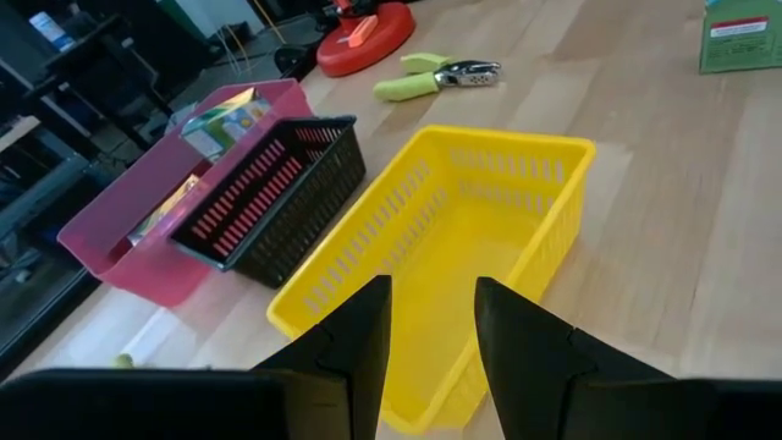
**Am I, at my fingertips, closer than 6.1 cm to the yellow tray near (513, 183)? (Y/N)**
N.

